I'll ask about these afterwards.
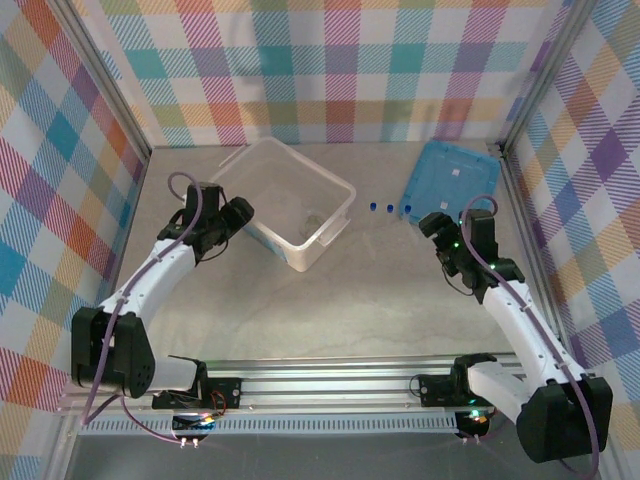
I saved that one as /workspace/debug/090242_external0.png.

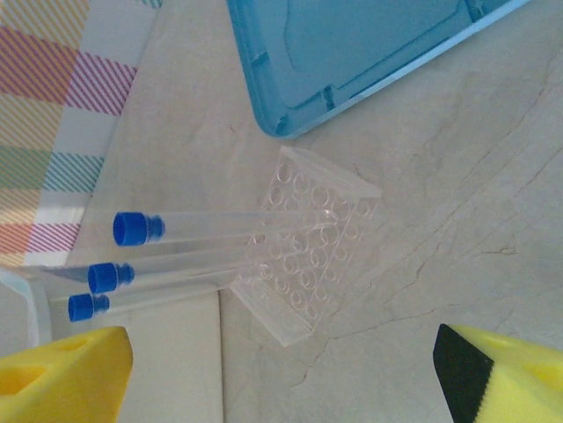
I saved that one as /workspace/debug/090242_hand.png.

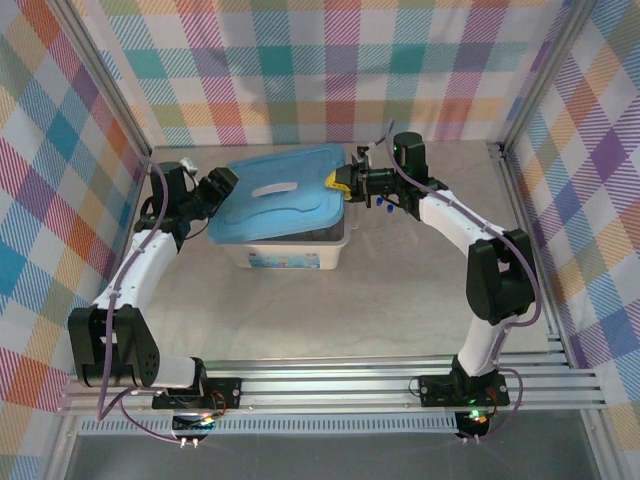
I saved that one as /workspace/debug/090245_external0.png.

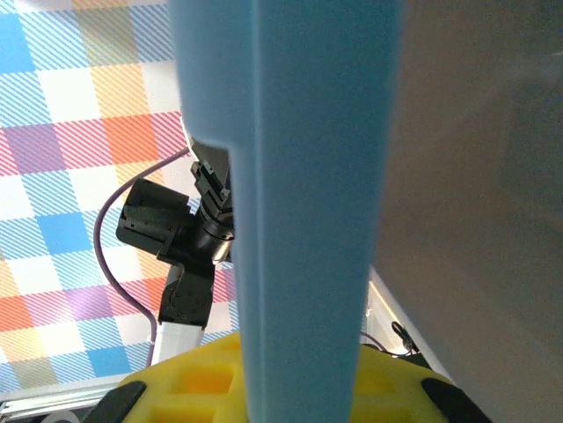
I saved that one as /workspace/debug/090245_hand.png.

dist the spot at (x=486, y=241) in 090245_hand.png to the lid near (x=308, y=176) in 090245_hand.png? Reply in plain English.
That's roughly 30.7cm.
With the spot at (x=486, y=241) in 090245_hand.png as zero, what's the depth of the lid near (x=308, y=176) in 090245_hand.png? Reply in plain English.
I'd say -25.1cm.
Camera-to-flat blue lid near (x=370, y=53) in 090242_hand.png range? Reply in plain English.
Maybe 24.1cm.
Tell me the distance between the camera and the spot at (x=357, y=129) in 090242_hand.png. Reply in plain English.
Approximately 25.5cm.
